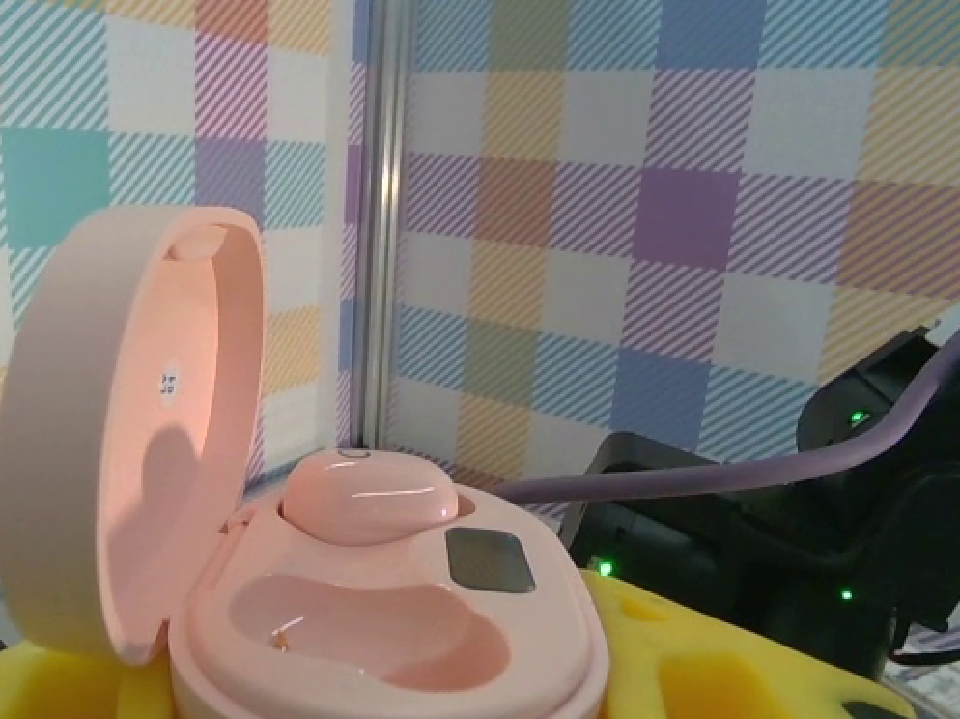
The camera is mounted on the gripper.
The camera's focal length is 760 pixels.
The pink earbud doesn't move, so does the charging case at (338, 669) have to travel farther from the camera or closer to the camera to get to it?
Farther.
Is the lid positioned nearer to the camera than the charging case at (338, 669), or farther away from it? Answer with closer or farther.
Farther.
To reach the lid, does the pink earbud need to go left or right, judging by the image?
Left.
